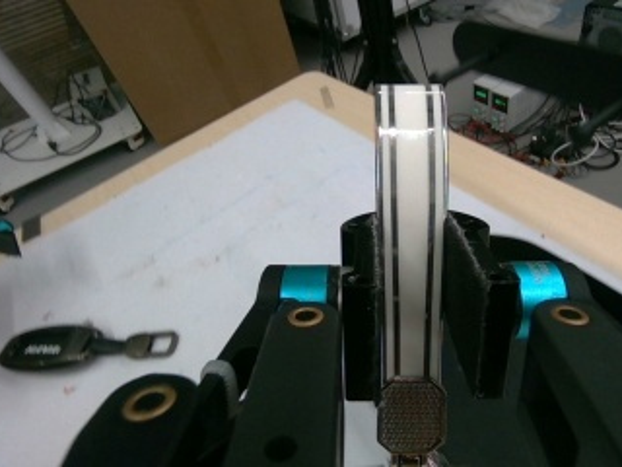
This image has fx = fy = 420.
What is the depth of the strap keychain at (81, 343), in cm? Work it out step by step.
Physical size ≈ 15.1 cm
Edge pixels: (0, 352), (176, 334)
Size in pixels = √((176 − 0)² + (352 − 334)²) = 177 px
Depth = focal length × physical size / size in pixels = 420 × 15.1 / 177 = 35.8 cm
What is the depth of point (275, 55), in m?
1.855
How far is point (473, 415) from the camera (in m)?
0.260
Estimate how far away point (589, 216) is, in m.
0.373
